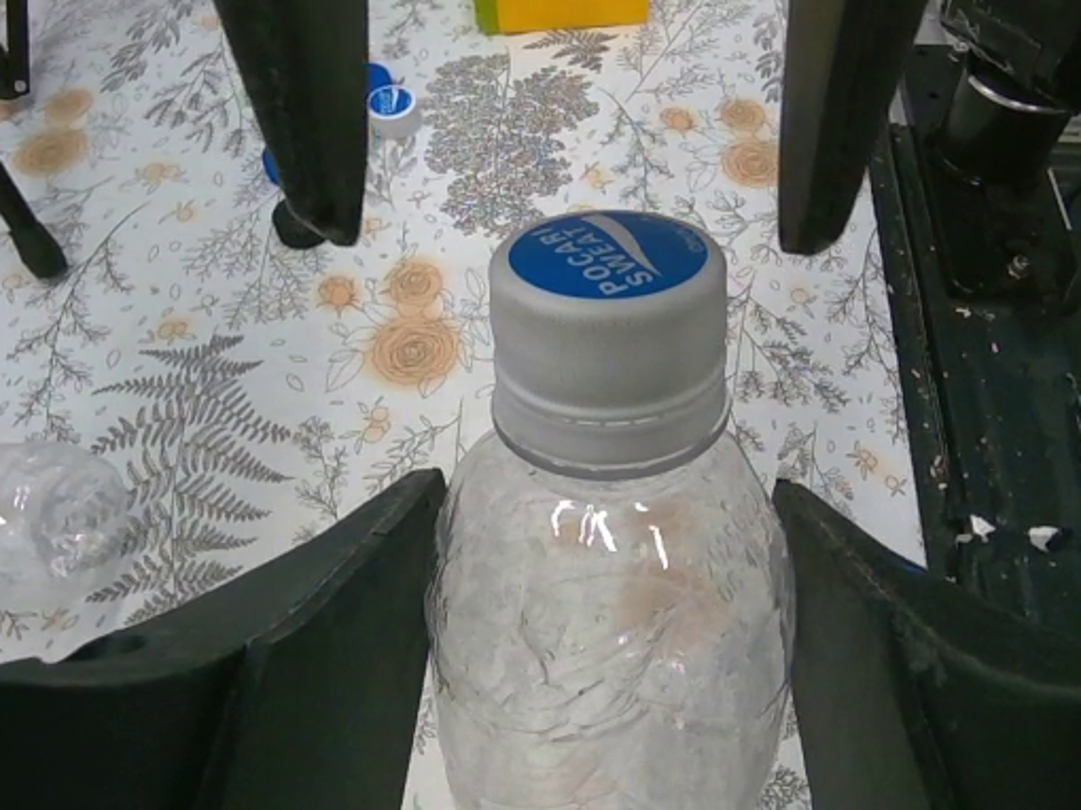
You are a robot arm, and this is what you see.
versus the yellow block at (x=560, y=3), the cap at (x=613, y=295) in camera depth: closer
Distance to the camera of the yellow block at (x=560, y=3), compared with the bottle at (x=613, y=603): farther.
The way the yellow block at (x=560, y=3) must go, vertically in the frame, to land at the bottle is down.
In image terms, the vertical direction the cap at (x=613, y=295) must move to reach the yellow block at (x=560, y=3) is up.
